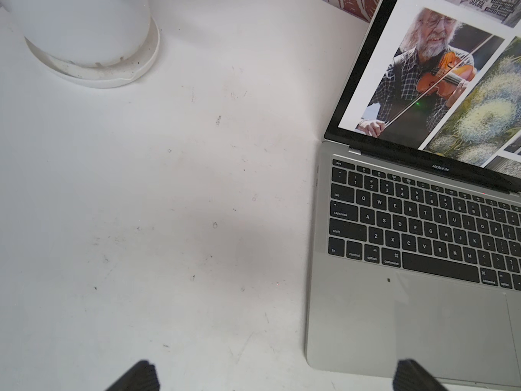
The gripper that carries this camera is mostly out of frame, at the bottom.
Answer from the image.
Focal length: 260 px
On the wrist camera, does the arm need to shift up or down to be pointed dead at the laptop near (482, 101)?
up
